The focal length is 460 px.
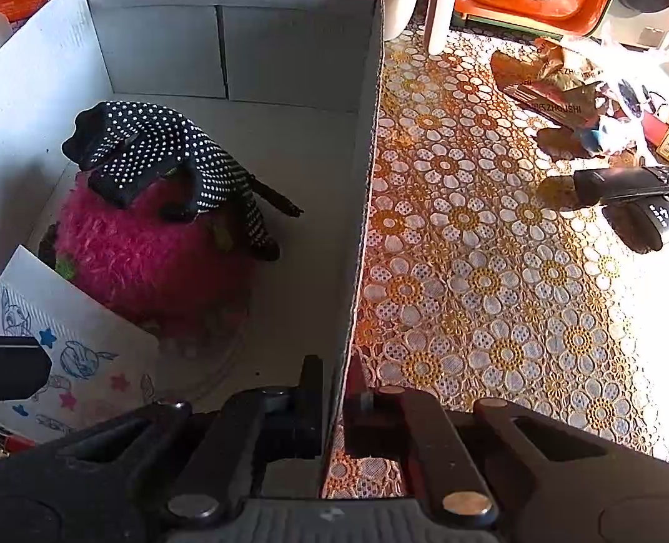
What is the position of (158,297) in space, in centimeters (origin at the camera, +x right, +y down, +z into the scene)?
(-6.7, 1.0, 17.0)

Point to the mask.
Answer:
(85, 364)

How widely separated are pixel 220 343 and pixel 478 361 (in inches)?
5.14

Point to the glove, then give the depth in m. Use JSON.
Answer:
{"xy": [160, 152], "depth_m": 0.171}

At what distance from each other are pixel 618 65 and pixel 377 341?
356 mm

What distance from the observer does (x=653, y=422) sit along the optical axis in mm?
213

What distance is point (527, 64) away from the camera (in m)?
0.38

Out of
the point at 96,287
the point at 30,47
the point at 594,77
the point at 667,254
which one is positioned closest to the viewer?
the point at 96,287

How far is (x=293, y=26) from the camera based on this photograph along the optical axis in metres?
0.26

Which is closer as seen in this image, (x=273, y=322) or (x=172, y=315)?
(x=172, y=315)

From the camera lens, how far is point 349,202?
272 mm

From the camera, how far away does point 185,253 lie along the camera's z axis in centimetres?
17.1

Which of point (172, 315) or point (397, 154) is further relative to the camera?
point (397, 154)

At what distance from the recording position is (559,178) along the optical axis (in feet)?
0.99

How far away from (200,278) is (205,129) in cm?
16.2

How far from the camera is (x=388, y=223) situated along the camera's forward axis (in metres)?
0.27

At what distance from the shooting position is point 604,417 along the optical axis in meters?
0.21

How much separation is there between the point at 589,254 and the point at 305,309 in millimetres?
185

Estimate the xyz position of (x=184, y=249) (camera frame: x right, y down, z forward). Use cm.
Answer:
(-5.7, -0.8, 17.1)
